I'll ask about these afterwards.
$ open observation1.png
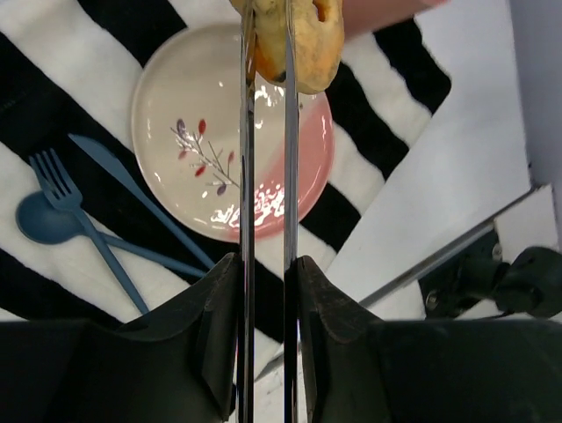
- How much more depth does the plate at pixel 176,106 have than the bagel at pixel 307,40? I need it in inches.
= 6.1
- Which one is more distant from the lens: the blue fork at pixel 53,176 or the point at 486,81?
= point at 486,81
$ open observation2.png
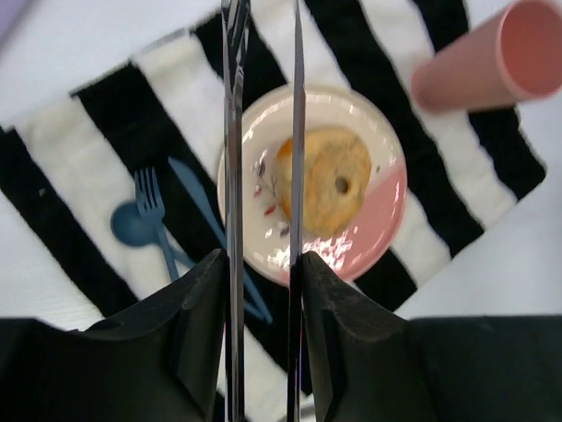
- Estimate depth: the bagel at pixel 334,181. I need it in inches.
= 13.5
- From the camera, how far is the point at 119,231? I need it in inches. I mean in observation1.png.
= 11.4
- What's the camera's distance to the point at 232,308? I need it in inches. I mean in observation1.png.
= 4.2
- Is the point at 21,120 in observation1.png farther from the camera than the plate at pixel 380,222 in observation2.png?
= No
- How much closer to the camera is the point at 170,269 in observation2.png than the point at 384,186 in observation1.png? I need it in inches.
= 4.6
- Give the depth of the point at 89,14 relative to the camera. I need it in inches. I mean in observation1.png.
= 10.5
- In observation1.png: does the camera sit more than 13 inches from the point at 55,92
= No
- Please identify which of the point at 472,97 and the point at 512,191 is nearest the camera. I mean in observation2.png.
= point at 472,97
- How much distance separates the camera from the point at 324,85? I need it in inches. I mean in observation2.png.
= 14.8
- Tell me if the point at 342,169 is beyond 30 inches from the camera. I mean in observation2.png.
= No
